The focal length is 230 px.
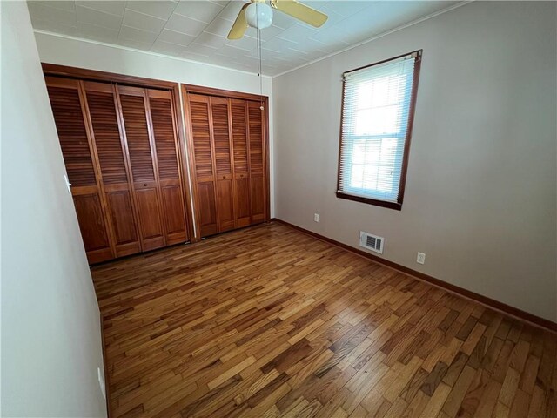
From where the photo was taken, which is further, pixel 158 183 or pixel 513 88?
pixel 158 183

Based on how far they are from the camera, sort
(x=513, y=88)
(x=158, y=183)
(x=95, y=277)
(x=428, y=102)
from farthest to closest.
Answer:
(x=158, y=183) → (x=95, y=277) → (x=428, y=102) → (x=513, y=88)

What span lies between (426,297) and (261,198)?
2.84 metres

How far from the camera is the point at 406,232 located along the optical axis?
253cm

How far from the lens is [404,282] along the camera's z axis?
2447mm

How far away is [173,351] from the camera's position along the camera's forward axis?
1673 mm

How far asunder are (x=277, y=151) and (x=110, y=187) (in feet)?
8.23

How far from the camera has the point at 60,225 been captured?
44.3 inches

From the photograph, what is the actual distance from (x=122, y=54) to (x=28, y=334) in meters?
3.16

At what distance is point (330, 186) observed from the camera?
326 cm

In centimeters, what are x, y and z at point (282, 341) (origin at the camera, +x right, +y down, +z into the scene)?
(3, 100, 174)

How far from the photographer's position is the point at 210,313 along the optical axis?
2.04 metres

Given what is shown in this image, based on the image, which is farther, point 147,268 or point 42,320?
point 147,268

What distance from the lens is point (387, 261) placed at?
275 cm

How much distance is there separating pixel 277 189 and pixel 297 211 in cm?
65

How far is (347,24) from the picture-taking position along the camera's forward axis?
7.19 feet

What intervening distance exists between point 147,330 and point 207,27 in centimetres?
277

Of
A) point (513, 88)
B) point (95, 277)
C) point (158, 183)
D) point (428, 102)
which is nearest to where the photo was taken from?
point (513, 88)

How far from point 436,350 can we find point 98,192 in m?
3.61

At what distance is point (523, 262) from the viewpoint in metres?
1.86

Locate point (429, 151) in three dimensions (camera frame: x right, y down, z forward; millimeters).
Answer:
(1459, -559, 2232)

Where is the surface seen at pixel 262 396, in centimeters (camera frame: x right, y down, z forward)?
(-10, 111, 137)
